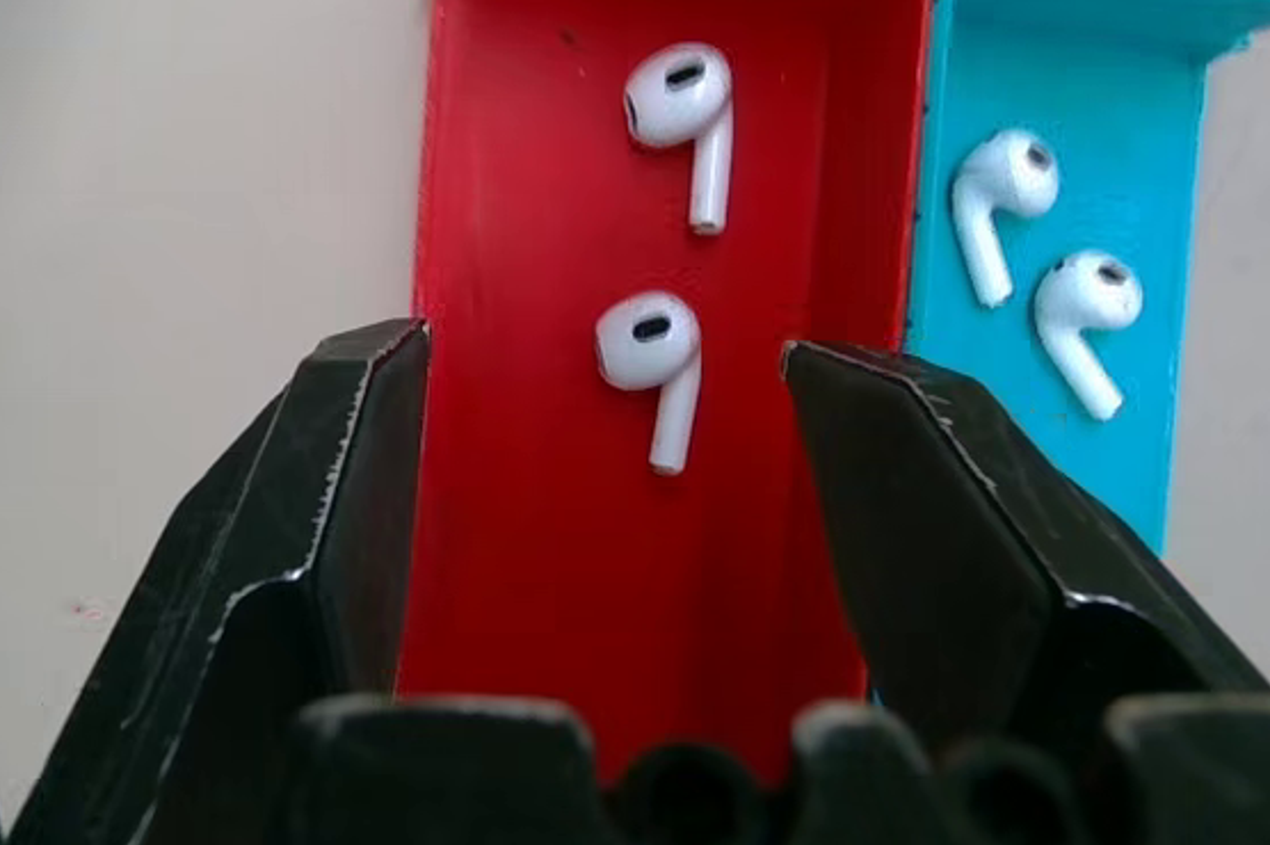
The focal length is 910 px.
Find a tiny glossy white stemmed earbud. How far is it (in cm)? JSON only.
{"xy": [1090, 291], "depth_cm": 16.2}
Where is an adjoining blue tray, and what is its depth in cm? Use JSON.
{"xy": [1090, 58], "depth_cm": 16.6}
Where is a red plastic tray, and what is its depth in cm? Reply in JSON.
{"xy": [670, 606], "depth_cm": 16.2}
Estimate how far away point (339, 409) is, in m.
0.07
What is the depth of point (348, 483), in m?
0.07
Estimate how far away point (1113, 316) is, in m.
0.16
